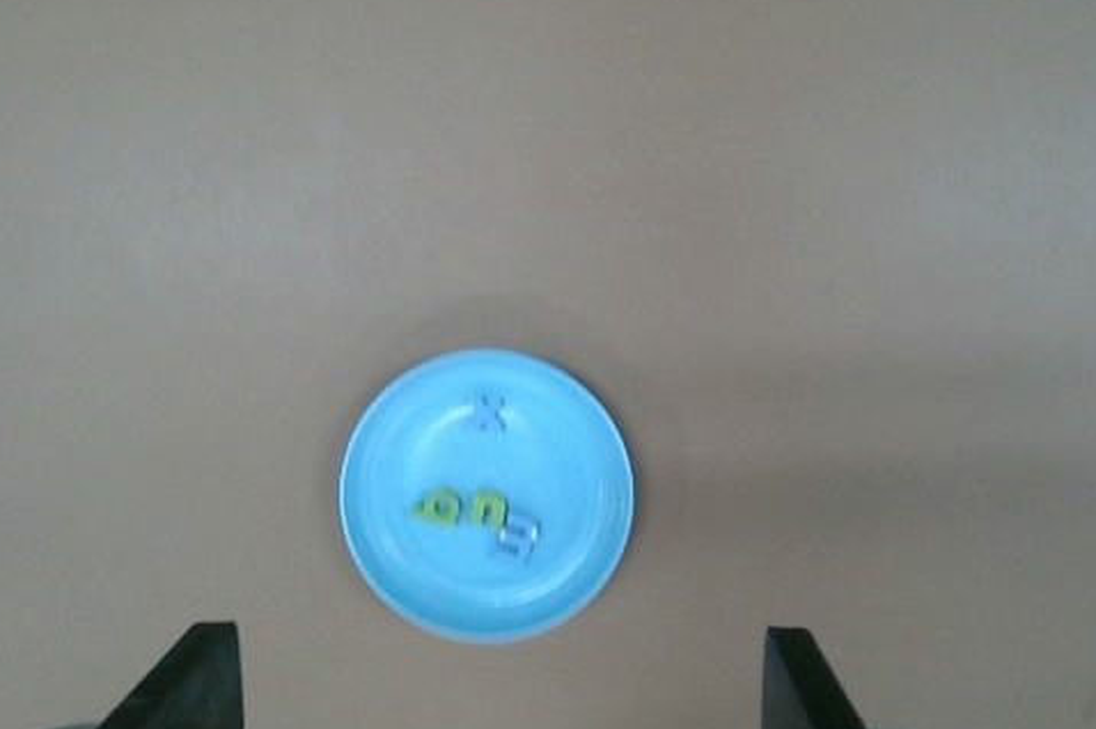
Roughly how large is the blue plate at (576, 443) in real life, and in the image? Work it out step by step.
Real span ≈ 20.1 cm
Edge pixels: (382, 600), (590, 393)
Apparent span = √((590 - 382)² + (600 - 393)²) = 293 px
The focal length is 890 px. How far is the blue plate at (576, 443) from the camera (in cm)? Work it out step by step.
Distance = focal length · real span / apparent span = 890 · 20.1 / 293 = 61.1 cm
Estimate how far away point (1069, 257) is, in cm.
62.3
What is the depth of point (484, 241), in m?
0.618
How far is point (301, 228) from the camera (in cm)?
61.5
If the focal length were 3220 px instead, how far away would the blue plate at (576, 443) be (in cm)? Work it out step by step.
Distance = focal length · real span / apparent span = 3220 · 20.1 / 293 = 220.9 cm
